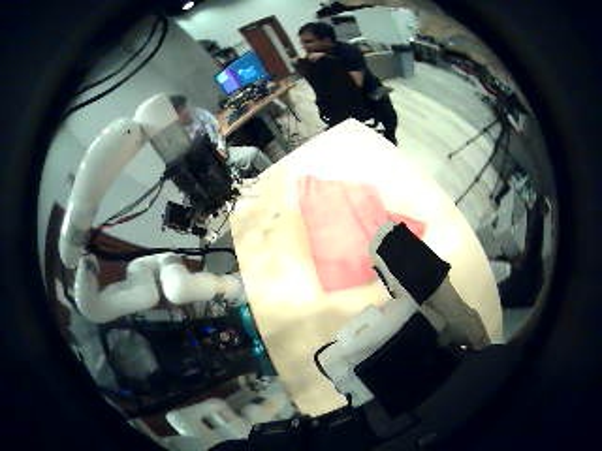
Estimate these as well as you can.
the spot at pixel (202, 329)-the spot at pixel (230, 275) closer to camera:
spot at pixel (230, 275)
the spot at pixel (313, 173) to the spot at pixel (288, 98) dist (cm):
314
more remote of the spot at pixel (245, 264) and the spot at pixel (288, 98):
spot at pixel (288, 98)
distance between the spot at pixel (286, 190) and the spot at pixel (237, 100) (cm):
176
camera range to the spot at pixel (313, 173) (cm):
53
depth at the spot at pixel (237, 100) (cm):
135
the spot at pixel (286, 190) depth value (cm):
56
